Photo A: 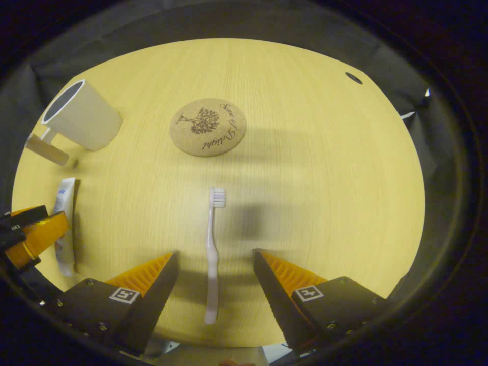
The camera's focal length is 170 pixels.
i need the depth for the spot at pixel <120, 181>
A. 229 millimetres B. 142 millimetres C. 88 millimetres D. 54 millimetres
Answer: B
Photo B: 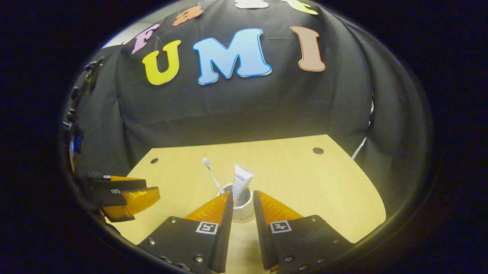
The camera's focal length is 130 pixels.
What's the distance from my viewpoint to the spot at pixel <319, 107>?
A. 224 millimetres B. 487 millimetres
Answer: B
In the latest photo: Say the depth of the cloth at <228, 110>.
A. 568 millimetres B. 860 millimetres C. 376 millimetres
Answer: A
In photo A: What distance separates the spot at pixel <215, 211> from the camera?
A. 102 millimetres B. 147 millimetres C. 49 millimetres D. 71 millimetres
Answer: B
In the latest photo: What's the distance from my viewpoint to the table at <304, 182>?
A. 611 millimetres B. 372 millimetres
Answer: B
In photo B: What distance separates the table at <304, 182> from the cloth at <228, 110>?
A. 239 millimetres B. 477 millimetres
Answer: B
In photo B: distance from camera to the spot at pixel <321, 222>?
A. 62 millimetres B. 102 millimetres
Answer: A
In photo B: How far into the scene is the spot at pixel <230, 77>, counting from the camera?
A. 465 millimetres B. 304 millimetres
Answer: A
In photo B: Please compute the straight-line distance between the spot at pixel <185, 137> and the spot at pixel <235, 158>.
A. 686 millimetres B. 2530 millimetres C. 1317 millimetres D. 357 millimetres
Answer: D
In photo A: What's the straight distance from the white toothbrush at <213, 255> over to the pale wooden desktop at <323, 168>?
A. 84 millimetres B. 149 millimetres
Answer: B
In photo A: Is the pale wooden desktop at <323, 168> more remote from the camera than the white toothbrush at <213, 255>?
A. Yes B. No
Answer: A
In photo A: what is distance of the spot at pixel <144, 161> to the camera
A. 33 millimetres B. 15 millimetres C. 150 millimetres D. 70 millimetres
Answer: C
